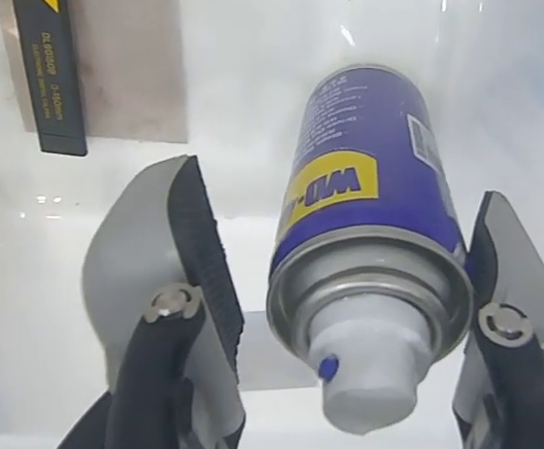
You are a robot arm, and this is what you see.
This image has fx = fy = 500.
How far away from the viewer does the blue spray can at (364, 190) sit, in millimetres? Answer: ~107 millimetres
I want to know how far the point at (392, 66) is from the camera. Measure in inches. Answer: ~6.4 inches
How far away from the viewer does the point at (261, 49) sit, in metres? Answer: ~0.166 metres
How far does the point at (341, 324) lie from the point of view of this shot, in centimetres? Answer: ~9.5 centimetres
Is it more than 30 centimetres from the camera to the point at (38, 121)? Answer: no
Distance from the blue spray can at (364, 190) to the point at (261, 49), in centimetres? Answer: ~8.2 centimetres
